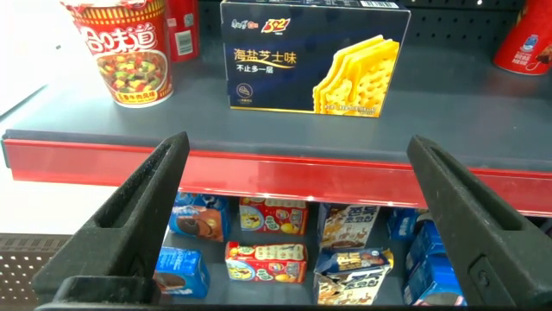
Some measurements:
Q1. Camera distance of the biscuit box located at [312, 56]?
A1. 24.6 centimetres.

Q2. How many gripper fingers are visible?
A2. Two

Q3. What's the depth of the spot located at [125, 52] in this frame?
A3. 25.1 centimetres.

Q4. How distant is the biscuit box located at [312, 56] from the spot located at [125, 52]?
A4. 16.7 centimetres.

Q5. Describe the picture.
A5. A dark two-fingered gripper faces grey shelving with a red front edge, holding a red noodle cup and a dark blue cracker box on top and small colourful snack packages below.

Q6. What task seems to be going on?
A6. The gripper seems to be approaching a store-style shelf to pick up or place a packaged food item.

Q7. At what distance from the camera does the red shelf lip located at [293, 176] appear?
A7. 24.0 centimetres.

